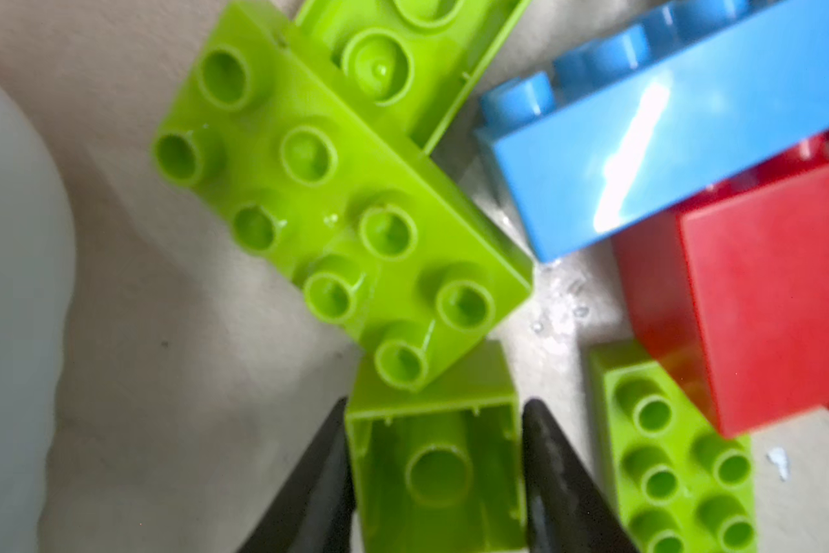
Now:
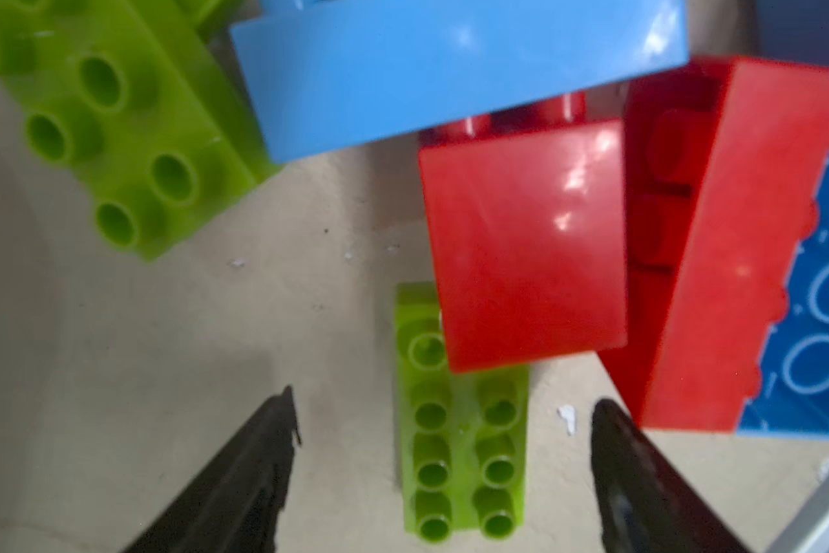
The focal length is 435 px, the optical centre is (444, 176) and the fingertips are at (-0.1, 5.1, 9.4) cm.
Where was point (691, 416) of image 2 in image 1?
out of view
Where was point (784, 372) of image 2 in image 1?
out of view
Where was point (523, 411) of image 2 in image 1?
[751, 464]
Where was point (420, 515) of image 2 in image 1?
out of view
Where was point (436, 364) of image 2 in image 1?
[661, 427]
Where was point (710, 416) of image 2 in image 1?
out of view
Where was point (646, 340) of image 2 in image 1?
out of view
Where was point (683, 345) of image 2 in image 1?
out of view
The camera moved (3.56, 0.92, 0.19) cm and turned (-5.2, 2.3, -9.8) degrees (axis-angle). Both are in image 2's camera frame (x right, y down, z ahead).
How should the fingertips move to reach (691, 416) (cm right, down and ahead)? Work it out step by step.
In image 1: out of view, so can't triangulate
Depth by eye ≈ 8.1 cm
Right of the camera ≈ 4.7 cm
Down from the camera ≈ 4.2 cm
Offset = (right, down, depth) - fingertips = (4.7, 4.2, 8.1) - (-0.1, 5.1, 9.4) = (4.8, -0.9, -1.3) cm
Between the fingers? maybe
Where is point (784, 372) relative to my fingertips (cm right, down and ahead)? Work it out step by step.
In image 1: out of view, so can't triangulate
Depth by eye ≈ 8.9 cm
Right of the camera ≈ 7.0 cm
Down from the camera ≈ 3.8 cm
Offset = (right, down, depth) - fingertips = (7.0, 3.8, 8.9) - (-0.1, 5.1, 9.4) = (7.1, -1.3, -0.5) cm
Between the fingers? no
